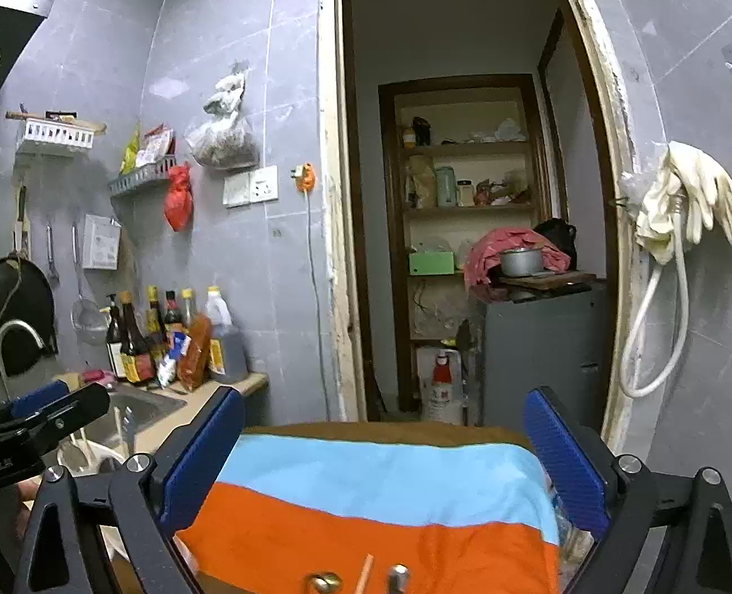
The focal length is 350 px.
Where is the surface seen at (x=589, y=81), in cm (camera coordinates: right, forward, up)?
(58.2, 63.2, 57.1)

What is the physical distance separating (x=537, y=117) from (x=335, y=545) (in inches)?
83.74

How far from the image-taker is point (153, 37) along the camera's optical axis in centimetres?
88.4

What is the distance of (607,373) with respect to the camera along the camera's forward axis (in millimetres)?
734

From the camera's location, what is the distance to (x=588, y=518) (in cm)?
6.1

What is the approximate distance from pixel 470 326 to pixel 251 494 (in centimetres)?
132.1

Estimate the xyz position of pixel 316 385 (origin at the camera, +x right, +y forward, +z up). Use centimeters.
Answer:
(-13.0, 87.5, -23.1)

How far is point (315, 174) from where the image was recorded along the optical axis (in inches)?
31.11

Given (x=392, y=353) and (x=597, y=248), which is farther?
(x=392, y=353)

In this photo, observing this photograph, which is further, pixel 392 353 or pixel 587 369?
pixel 392 353

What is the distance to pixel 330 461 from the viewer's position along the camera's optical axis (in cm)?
47.2

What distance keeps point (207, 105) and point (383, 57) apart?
158.1 centimetres

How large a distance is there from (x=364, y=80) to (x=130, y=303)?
1887mm

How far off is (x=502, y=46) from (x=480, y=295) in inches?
61.92

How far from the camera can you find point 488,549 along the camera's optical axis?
0.283 metres

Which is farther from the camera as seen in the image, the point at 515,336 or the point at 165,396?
the point at 515,336

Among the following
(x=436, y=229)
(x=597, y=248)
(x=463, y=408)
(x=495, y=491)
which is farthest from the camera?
(x=436, y=229)

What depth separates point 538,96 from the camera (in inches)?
62.42

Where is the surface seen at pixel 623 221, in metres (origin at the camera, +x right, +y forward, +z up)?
(0.600, 0.627, 0.176)

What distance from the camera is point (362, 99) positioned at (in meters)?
1.926

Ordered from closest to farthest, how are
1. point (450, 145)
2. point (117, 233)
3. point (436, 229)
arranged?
point (117, 233)
point (450, 145)
point (436, 229)

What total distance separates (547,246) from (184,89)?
164.6 cm

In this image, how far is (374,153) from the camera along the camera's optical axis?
1.967 m
